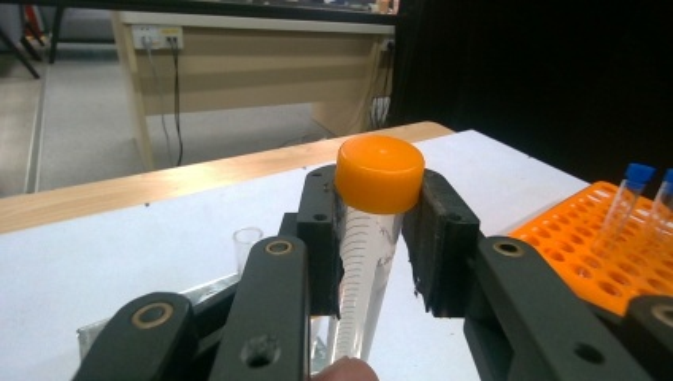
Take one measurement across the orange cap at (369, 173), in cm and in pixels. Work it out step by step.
Real span ~ 2.3 cm
Opposite edges: (335, 173), (423, 173)
Span in the image = 423 - 335 = 88 px
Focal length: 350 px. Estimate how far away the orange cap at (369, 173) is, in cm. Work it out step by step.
Depth = focal length * real span / span in the image = 350 * 2.3 / 88 = 9.1 cm
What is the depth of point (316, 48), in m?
1.678
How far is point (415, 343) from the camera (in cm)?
26.6
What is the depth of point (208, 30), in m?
1.388
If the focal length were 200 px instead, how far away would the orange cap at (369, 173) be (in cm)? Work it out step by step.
Depth = focal length * real span / span in the image = 200 * 2.3 / 88 = 5.2 cm
